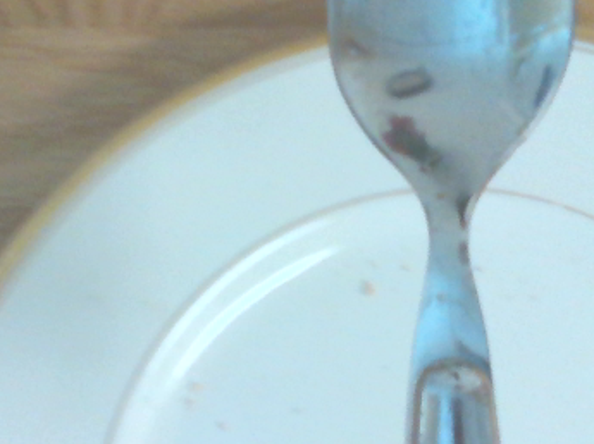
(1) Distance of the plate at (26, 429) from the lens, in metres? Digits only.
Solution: 0.255
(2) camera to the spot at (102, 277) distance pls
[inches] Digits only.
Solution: 10.3
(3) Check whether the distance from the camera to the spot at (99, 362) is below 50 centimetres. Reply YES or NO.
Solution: YES.
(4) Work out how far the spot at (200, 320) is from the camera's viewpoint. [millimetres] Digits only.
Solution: 270
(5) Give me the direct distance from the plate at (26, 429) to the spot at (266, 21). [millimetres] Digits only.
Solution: 128
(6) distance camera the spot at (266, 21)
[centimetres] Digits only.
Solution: 29.3
